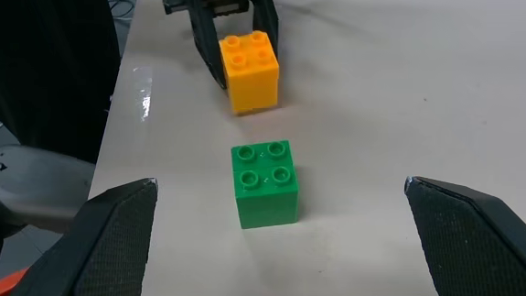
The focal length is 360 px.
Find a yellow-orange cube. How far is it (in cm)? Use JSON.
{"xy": [251, 65], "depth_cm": 21.0}
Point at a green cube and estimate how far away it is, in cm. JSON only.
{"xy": [263, 169], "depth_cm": 17.5}
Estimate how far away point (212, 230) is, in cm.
19.6
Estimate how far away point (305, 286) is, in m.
0.176
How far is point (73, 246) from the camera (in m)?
0.064
